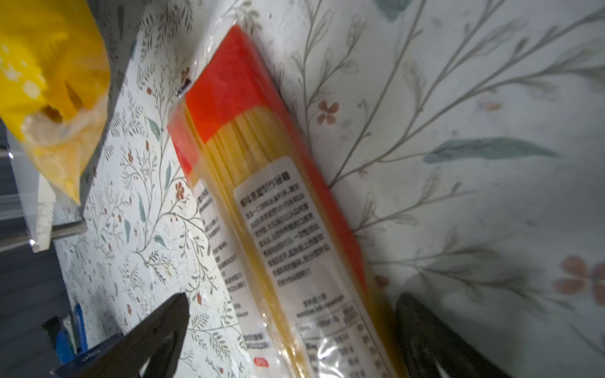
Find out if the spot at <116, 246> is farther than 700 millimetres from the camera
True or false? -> False
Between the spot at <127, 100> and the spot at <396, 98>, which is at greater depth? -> The spot at <127, 100>
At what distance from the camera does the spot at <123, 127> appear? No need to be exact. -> 246 millimetres
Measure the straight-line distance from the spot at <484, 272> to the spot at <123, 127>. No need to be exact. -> 328 millimetres
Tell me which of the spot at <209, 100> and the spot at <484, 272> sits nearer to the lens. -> The spot at <484, 272>
